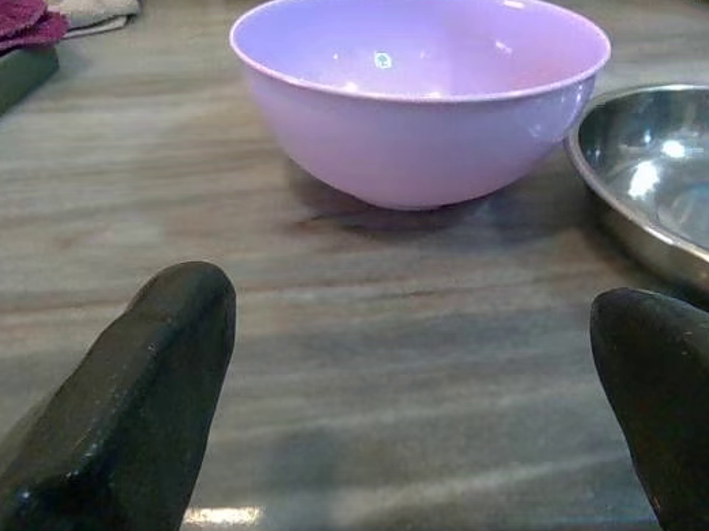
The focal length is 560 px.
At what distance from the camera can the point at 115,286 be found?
0.199 meters

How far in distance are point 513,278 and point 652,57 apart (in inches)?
11.04

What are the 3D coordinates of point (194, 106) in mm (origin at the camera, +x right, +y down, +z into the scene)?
(-91, -91, 318)

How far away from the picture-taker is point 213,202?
0.240 m

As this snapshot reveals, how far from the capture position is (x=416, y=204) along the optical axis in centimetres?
20.4

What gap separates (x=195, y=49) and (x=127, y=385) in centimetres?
38.9

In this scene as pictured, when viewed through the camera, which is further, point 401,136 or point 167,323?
point 401,136

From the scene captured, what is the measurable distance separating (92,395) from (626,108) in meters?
0.243

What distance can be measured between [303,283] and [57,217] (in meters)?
0.115

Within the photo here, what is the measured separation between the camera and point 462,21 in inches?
10.16

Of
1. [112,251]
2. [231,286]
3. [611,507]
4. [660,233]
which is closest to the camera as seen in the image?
[231,286]

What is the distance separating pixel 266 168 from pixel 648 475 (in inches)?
8.42

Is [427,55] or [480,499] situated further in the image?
[427,55]

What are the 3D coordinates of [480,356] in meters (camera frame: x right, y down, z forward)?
(0.039, 0.028, 0.169)

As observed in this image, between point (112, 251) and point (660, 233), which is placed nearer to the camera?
point (660, 233)

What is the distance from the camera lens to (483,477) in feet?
0.457

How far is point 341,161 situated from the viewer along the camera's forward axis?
0.186 metres

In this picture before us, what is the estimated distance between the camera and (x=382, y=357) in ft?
0.558

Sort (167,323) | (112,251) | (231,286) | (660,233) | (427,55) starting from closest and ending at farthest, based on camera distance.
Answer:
(167,323) → (231,286) → (660,233) → (112,251) → (427,55)

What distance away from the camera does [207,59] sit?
386 millimetres

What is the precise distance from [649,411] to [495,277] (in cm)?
12.0

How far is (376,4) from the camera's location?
266mm

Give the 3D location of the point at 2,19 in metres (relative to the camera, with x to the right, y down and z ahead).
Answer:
(-0.210, -0.147, 0.335)
